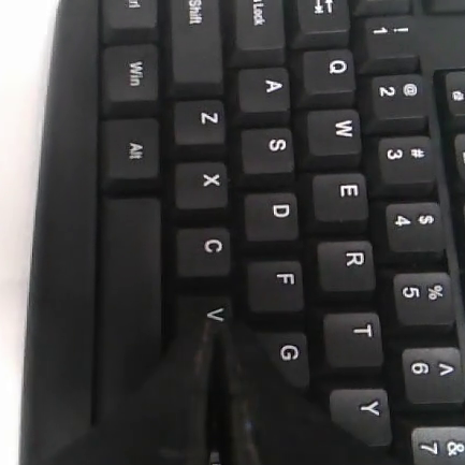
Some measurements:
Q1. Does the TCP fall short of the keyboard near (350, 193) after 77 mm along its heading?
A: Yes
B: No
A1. B

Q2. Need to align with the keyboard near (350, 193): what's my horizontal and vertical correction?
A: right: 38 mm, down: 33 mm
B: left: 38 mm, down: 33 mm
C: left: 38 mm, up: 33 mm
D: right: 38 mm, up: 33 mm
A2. D

